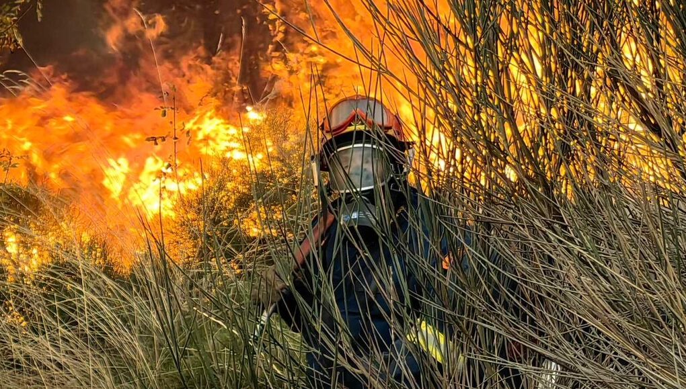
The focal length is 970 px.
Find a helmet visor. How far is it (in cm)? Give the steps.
Location: (359, 111)
Endpoints: (327, 115), (390, 112)
Apparent span = √((390 - 327)² + (115 - 112)²) = 63 px
Physical span ≈ 20.0 cm
Depth = focal length × physical span / apparent span = 970 × 20.0 / 63 = 307.9 cm
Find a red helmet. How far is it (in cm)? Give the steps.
Location: (359, 117)
Endpoints: (321, 119), (401, 122)
Apparent span = √((401 - 321)² + (122 - 119)²) = 80 px
Physical span ≈ 24.6 cm
Depth = focal length × physical span / apparent span = 970 × 24.6 / 80 = 298.3 cm
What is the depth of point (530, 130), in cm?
208.9
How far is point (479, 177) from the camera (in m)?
2.102
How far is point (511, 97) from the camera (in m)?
2.076
